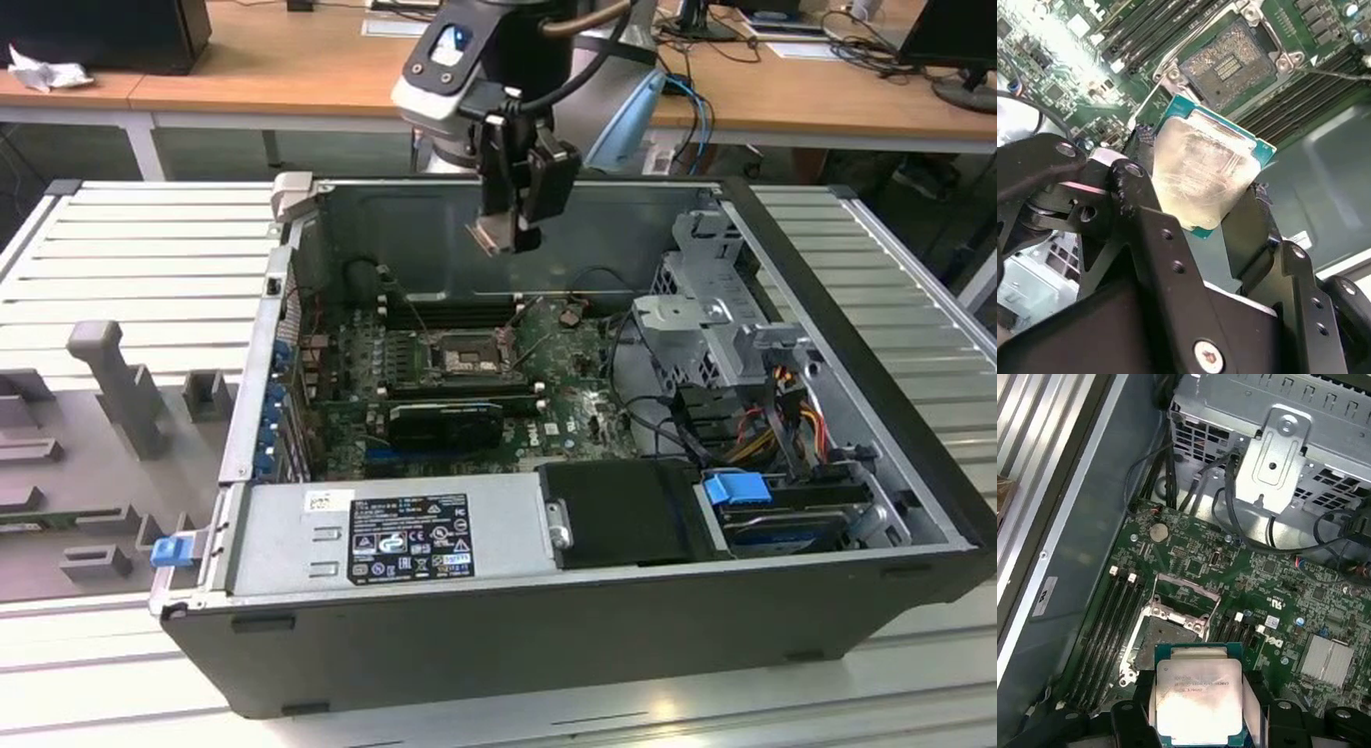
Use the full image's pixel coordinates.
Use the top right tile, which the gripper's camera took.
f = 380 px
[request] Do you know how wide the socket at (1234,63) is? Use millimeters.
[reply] 66 millimeters.
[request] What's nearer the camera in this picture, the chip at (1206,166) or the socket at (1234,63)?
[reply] The chip.
